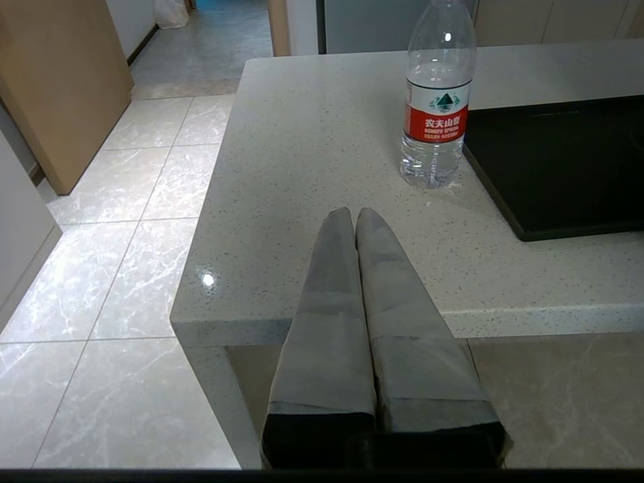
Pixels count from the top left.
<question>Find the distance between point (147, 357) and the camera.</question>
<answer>140.8 cm.</answer>
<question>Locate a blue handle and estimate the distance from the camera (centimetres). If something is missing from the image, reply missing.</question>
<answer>missing</answer>
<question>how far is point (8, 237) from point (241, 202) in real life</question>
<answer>151.9 cm.</answer>
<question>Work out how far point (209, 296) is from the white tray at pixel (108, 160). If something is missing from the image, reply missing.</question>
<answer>missing</answer>
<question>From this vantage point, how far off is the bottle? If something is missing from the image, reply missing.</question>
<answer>43.7 cm.</answer>
